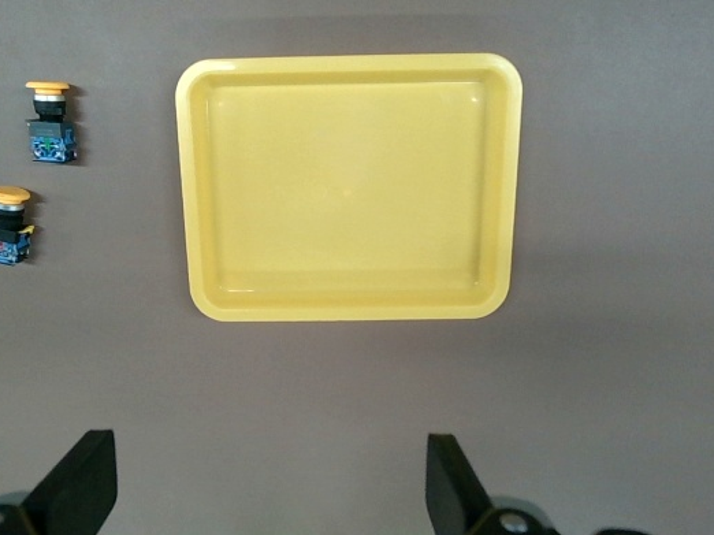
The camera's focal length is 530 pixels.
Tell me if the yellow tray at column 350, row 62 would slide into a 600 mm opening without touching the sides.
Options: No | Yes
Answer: Yes
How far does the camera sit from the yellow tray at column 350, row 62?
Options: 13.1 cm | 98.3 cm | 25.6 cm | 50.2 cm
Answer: 50.2 cm
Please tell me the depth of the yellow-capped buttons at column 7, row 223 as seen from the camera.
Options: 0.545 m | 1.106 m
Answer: 0.545 m
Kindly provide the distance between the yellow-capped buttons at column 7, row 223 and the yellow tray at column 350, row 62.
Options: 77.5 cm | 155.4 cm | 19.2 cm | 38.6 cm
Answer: 38.6 cm
